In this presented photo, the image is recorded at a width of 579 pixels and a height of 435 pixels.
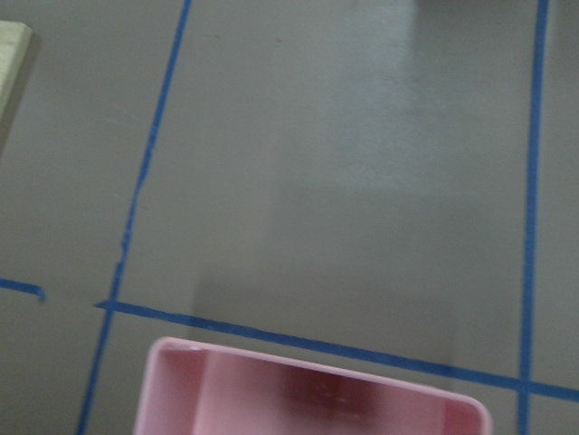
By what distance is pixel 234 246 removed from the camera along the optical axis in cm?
43.9

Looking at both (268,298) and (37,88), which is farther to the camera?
(37,88)

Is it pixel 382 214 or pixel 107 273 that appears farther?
pixel 107 273

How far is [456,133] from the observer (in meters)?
0.431

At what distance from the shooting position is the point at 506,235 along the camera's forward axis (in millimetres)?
401

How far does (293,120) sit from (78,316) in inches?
12.36

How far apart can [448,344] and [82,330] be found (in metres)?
0.370

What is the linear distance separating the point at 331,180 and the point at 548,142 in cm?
21.8

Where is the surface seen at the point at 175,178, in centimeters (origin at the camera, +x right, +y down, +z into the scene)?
(-12.8, -4.3, 46.8)

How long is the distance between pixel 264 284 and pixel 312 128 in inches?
6.90

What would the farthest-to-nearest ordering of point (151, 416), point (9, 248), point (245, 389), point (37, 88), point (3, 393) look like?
1. point (37, 88)
2. point (9, 248)
3. point (3, 393)
4. point (245, 389)
5. point (151, 416)

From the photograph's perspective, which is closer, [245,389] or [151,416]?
[151,416]

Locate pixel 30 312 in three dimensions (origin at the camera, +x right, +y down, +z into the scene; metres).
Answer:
(-0.286, 0.105, 0.458)

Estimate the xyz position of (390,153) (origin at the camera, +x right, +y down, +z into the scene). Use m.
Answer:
(0.104, -0.065, 0.437)

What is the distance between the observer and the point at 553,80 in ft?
1.406

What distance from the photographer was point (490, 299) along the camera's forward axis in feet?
1.278

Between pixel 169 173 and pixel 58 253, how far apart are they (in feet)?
0.503

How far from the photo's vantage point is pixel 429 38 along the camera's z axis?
0.460 m

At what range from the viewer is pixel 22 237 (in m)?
0.481

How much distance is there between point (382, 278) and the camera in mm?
409

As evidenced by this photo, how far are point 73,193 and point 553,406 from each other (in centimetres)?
53.0

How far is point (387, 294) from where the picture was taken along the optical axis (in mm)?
404

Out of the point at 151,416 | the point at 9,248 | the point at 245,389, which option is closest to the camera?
the point at 151,416
